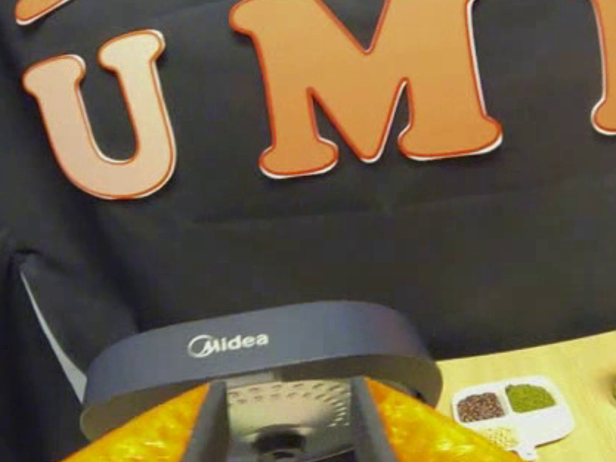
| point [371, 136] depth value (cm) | 67.3 |
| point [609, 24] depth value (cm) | 52.9 |
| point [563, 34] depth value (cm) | 55.2 |
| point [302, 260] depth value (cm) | 79.1 |
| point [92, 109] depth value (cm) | 75.5 |
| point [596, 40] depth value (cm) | 54.4 |
